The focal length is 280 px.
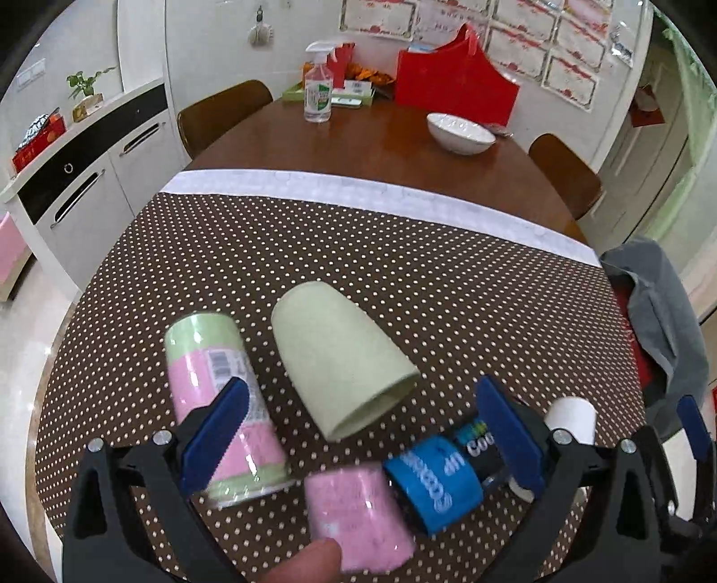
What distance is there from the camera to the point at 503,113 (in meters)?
0.702

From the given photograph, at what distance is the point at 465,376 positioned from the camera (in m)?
0.243

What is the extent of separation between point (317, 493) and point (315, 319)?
0.116 meters

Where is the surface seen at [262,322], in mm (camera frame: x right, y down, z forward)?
(-95, 22, 254)

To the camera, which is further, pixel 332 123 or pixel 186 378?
pixel 332 123

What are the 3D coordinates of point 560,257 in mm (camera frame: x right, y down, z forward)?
(335, -71, 369)

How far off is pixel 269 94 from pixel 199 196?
676 mm

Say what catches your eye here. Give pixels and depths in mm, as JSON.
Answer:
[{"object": "pink-and-green can", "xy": [192, 379], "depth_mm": 151}, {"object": "pink cup", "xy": [359, 516], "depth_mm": 124}, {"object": "dotted brown tablecloth", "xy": [403, 269], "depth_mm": 311}, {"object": "blue-and-black can", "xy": [444, 476], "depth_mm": 137}, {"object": "pale green cup", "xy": [341, 363], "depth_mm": 165}]

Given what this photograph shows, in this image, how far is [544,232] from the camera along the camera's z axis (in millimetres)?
402

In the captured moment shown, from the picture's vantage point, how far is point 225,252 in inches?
11.81

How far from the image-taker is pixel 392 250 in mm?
327

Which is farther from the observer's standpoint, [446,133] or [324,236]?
[446,133]

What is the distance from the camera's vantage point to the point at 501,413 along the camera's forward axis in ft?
0.275

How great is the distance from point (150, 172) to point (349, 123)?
1.053 m

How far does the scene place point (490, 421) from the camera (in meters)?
0.092

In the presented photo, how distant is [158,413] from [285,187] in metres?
0.347

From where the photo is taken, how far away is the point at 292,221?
13.42 inches
